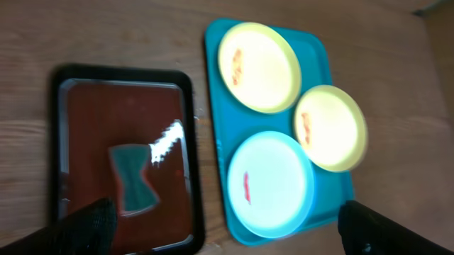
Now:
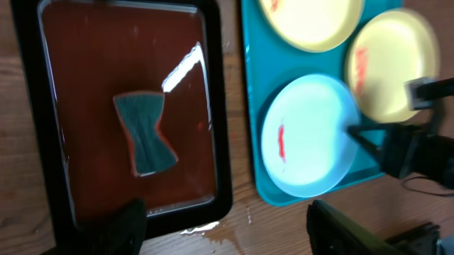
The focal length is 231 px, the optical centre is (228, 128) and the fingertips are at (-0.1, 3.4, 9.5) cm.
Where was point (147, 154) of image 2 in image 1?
[133, 194]
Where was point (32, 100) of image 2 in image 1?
[52, 150]
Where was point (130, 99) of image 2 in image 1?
[122, 149]
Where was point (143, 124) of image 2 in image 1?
[131, 169]
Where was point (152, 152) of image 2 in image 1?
[138, 193]
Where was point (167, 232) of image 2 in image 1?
out of view
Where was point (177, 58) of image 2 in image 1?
[161, 120]
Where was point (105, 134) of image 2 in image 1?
[99, 179]
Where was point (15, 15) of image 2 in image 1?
[49, 92]
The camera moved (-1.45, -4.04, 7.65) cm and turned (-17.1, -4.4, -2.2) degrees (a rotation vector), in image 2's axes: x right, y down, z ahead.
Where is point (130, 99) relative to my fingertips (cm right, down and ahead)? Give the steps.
In image 1: (122, 149)
Lens distortion: small
With the camera's turn undone = (122, 149) rotated by (17.1, 4.4, 2.2) degrees = (142, 76)
Parallax in y = 76 - 99 = -23 px
Pixels from centre = 76 - 128 = -52 px
Depth = (focal length * move down - pixels from centre * move ahead) / parallax = (231 * (-4.04) - (-52) * 7.65) / (-23) = (-933.24 - (-397.8)) / (-23) = -535.44 / (-23) = 23.3 cm
Right of the camera = (x - centre x) * depth / focal length = (130 - 228) * 23.3 / 231 = -9.9 cm
Down from the camera = (y - centre y) * depth / focal length = (99 - 128) * 23.3 / 231 = -2.9 cm
Offset = (right, down, depth) - fingertips = (-9.9, -2.9, 23.3) - (-0.1, 3.4, 9.5) = (-9.8, -6.3, 13.8) cm
Is that point where the fingertips would close? no
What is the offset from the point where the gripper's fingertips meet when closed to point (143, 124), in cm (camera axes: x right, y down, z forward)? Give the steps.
In image 1: (131, 169)
Lens distortion: small
With the camera's turn undone = (131, 169) rotated by (17.1, 4.4, 2.2) degrees = (152, 96)
Parallax in y = 96 - 124 = -28 px
Pixels from centre = 96 - 128 = -32 px
Depth = (focal length * move down - pixels from centre * move ahead) / parallax = (231 * (-4.04) - (-32) * 7.65) / (-28) = (-933.24 - (-244.8)) / (-28) = -688.44 / (-28) = 24.6 cm
Right of the camera = (x - centre x) * depth / focal length = (143 - 228) * 24.6 / 231 = -9.1 cm
Down from the camera = (y - centre y) * depth / focal length = (124 - 128) * 24.6 / 231 = -0.4 cm
Offset = (right, down, depth) - fingertips = (-9.1, -0.4, 24.6) - (-0.1, 3.4, 9.5) = (-9.0, -3.8, 15.1) cm
Is that point where the fingertips would close? no
